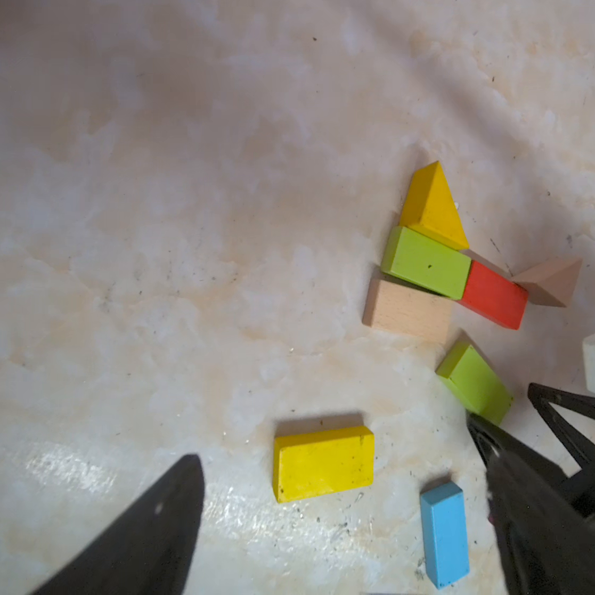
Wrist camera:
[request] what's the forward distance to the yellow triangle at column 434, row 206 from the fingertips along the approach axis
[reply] about 6.2in
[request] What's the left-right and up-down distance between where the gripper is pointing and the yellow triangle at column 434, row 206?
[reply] 2.2in right / 0.8in up
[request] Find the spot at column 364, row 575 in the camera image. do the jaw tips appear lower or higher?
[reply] higher
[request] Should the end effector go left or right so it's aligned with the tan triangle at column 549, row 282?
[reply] right
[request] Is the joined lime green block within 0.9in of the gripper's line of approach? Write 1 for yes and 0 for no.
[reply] 0
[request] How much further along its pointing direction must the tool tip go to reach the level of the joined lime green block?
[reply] about 6.1in
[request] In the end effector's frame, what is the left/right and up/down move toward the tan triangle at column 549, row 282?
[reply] 5.9in right / 1.5in down
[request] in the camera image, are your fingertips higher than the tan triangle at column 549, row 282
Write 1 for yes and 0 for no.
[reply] 0
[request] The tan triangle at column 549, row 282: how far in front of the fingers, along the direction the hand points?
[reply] about 6.7in
